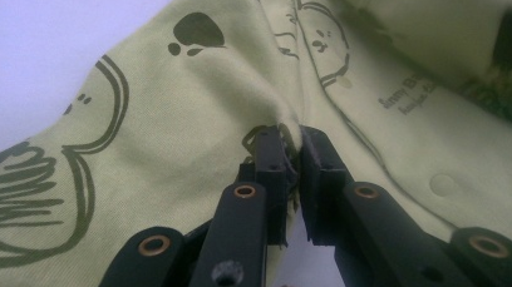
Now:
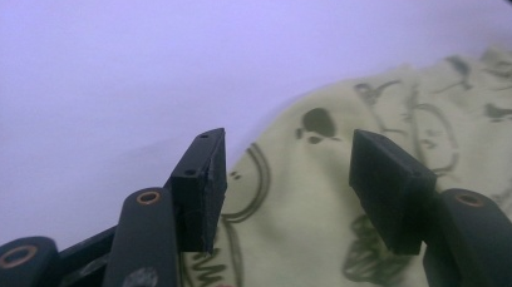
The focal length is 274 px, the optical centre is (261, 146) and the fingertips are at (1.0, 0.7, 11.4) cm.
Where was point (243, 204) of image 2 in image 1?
[99, 131]
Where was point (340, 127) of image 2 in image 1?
[224, 33]
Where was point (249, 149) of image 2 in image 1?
[100, 64]
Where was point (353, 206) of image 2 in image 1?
[244, 120]
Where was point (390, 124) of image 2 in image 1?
[280, 28]
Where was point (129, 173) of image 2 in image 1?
out of view
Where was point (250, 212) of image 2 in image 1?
[108, 139]
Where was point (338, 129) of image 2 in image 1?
[222, 35]
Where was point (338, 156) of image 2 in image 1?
[221, 65]
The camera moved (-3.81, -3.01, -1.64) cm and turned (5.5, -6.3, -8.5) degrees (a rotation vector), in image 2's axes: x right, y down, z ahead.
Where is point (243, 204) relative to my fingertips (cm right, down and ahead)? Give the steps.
In image 1: (99, 131)
Lens distortion: small
Without the rotation = (99, 131) rotated by (-5.5, 6.3, 8.5) degrees = (140, 137)
Shift in x = 140 - 243 = -103 px
Pixels from centre = 140 - 261 = -121 px
Depth = (focal length * move right - pixels from centre * move ahead) / shift = (274 * (-3.81) - (-121) * (-1.64)) / (-103) = (-1043.94 - 198.44) / (-103) = -1242.38 / (-103) = 12.1 cm
Right of the camera = (x - centre x) * depth / focal length = (243 - 261) * 12.1 / 274 = -0.8 cm
Down from the camera = (y - centre y) * depth / focal length = (204 - 146) * 12.1 / 274 = 2.6 cm
Offset = (right, down, depth) - fingertips = (-0.8, 2.6, 12.1) - (1.0, 0.7, 11.4) = (-1.8, 1.9, 0.7) cm
Is that point where the fingertips would close? no
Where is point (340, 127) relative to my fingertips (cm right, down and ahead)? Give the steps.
In image 1: (224, 33)
Lens distortion: small
Without the rotation = (224, 33) rotated by (-5.5, 6.3, 8.5) degrees = (269, 61)
Shift in x = 269 - 340 = -71 px
Pixels from centre = 269 - 261 = 8 px
Depth = (focal length * move right - pixels from centre * move ahead) / shift = (274 * (-3.81) - 8 * (-1.64)) / (-71) = (-1043.94 - (-13.12)) / (-71) = -1030.82 / (-71) = 14.5 cm
Right of the camera = (x - centre x) * depth / focal length = (340 - 261) * 14.5 / 274 = 4.2 cm
Down from the camera = (y - centre y) * depth / focal length = (127 - 146) * 14.5 / 274 = -1.0 cm
Offset = (right, down, depth) - fingertips = (4.2, -1.0, 14.5) - (1.0, 0.7, 11.4) = (3.2, -1.7, 3.1) cm
Is that point where the fingertips would close? no
